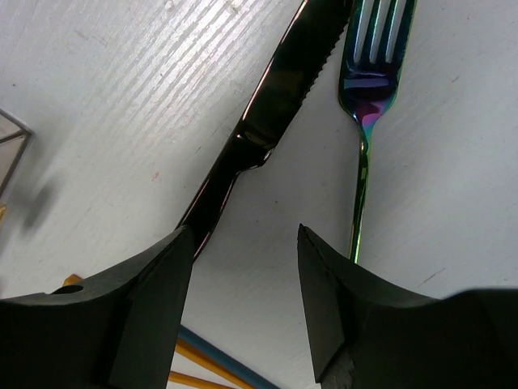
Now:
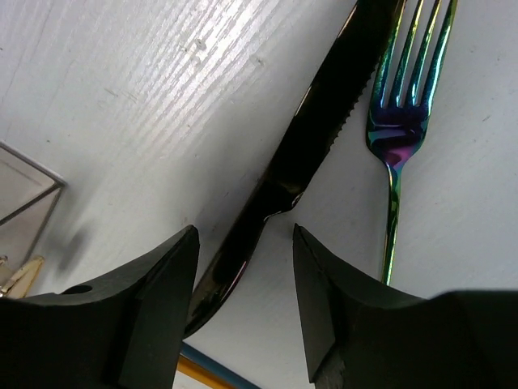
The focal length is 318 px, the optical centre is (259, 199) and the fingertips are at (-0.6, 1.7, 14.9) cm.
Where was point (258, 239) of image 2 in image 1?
[227, 196]
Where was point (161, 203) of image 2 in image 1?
[132, 157]
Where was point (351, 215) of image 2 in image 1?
[322, 176]
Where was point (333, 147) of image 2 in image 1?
[305, 101]
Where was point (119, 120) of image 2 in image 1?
[89, 65]
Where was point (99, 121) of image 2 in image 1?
[69, 66]
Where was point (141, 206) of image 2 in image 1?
[111, 159]
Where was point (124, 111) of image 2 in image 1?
[94, 56]
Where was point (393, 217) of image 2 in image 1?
[363, 186]
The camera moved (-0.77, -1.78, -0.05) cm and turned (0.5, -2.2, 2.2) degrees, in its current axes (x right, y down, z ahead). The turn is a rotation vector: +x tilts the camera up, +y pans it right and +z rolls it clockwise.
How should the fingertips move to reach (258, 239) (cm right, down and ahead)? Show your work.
Same point in image 1: (227, 196)
Lens distortion: small
Without the rotation = (227, 196) rotated by (-0.5, 2.2, -2.2) degrees = (239, 200)
Shift in y = 200 - 239 = -39 px
Pixels from centre = 200 - 199 = 1 px
Depth = (focal length * move down - pixels from centre * move ahead) / shift = (318 * (-1.78) - 1 * (-0.05)) / (-39) = (-566.04 - (-0.05)) / (-39) = -565.99 / (-39) = 14.5 cm
Right of the camera = (x - centre x) * depth / focal length = (258 - 259) * 14.5 / 318 = 0.0 cm
Down from the camera = (y - centre y) * depth / focal length = (239 - 199) * 14.5 / 318 = 1.8 cm
Offset = (right, down, depth) - fingertips = (0.0, 1.8, 14.5) - (-0.6, 1.7, 14.9) = (0.6, 0.1, -0.4) cm
Would the fingertips close on that exact spot? yes
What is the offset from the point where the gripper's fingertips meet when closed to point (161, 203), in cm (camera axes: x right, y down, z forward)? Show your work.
Same point in image 1: (132, 157)
Lens distortion: small
Without the rotation = (132, 157) rotated by (-0.5, 2.2, -2.2) degrees = (145, 165)
Shift in y = 165 - 203 = -38 px
Pixels from centre = 165 - 199 = -34 px
Depth = (focal length * move down - pixels from centre * move ahead) / shift = (318 * (-1.78) - (-34) * (-0.05)) / (-38) = (-566.04 - 1.7) / (-38) = -567.74 / (-38) = 14.9 cm
Right of the camera = (x - centre x) * depth / focal length = (161 - 259) * 14.9 / 318 = -4.6 cm
Down from the camera = (y - centre y) * depth / focal length = (203 - 199) * 14.9 / 318 = 0.2 cm
Offset = (right, down, depth) - fingertips = (-4.6, 0.2, 14.9) - (-0.6, 1.7, 14.9) = (-4.0, -1.5, 0.0) cm
Would the fingertips close on that exact spot? maybe
